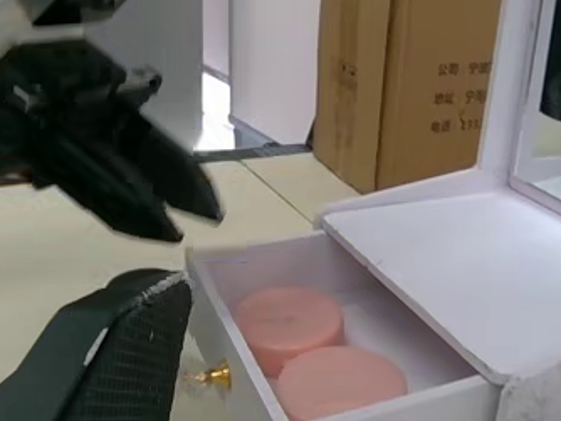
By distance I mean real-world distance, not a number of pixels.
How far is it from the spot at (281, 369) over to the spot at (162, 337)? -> 20.6 centimetres
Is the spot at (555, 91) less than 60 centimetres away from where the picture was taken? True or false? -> true
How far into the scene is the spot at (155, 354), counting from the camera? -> 8.8 centimetres
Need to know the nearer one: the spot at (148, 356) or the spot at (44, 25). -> the spot at (148, 356)
